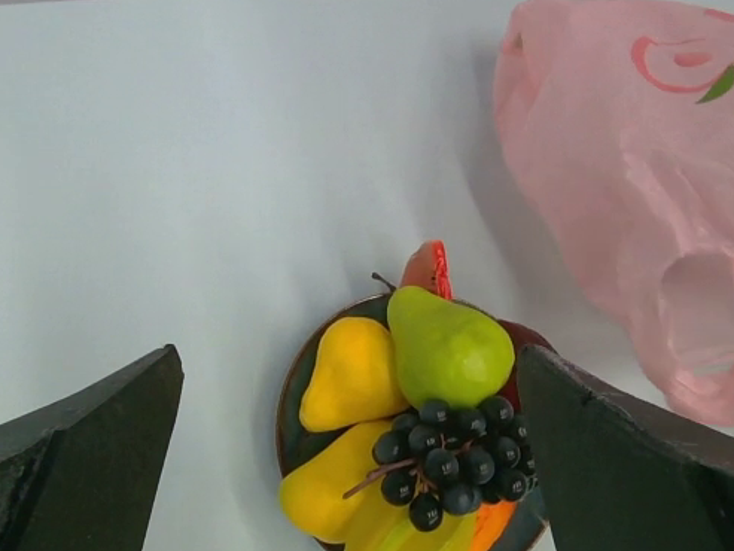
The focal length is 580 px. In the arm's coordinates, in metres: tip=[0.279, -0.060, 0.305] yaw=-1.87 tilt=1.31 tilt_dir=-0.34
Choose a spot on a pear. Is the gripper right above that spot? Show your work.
Pear: at (451, 352)
Spot straight below the gripper: (289, 476)
Error right in the picture ≈ 0.087 m
Error up in the picture ≈ 0.061 m
Picture right, in the arm's axes = (cos(yaw), sin(yaw)) = (cos(-1.87), sin(-1.87)) = (-0.295, -0.956)
Picture up, in the arm's axes = (-sin(yaw), cos(yaw)) = (0.956, -0.295)
Move = error right × picture right + error up × picture up = 0.087 × (-0.295, -0.956) + 0.061 × (0.956, -0.295) = (0.033, -0.101) m
Target = tip + move = (0.279, -0.060) + (0.033, -0.101) = (0.312, -0.161) m
Distance to move = √(0.033² + (-0.101)²) = 0.106 m
Lined up (within 0.02 m)? 0.106 ≥ 0.02, so no
